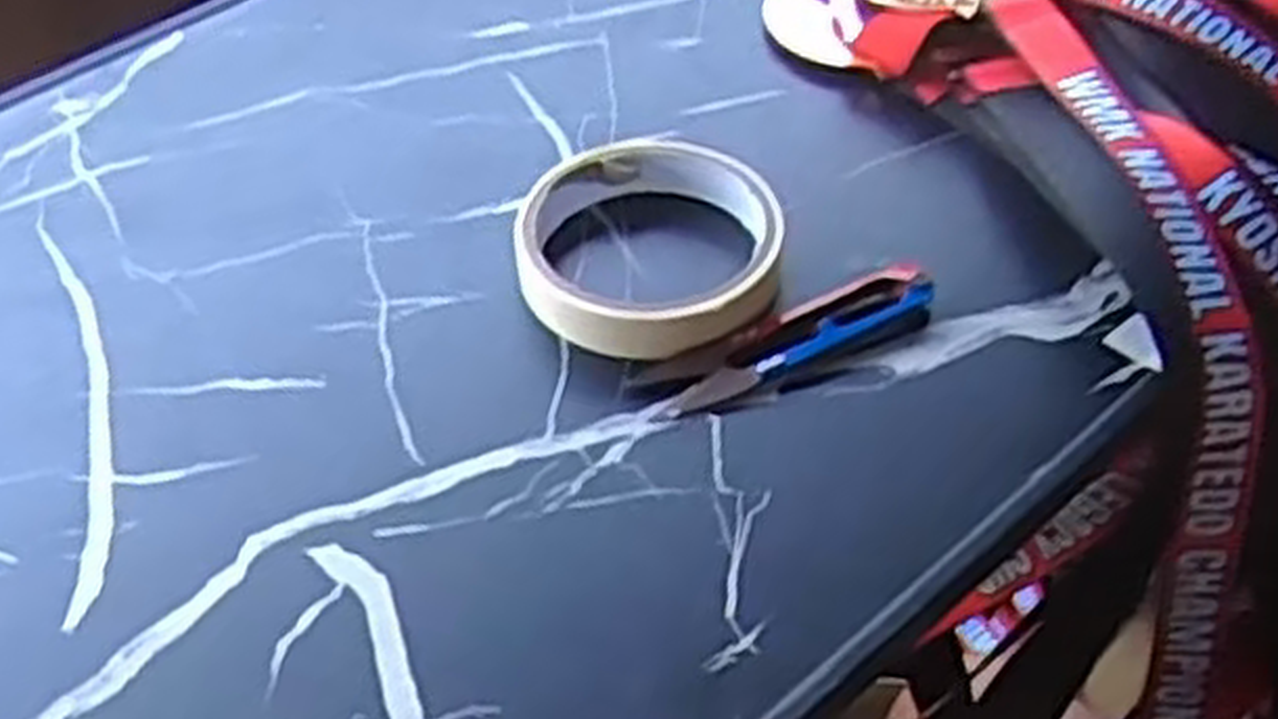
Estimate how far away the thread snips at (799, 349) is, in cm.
45.4
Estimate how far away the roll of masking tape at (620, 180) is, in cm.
47.8
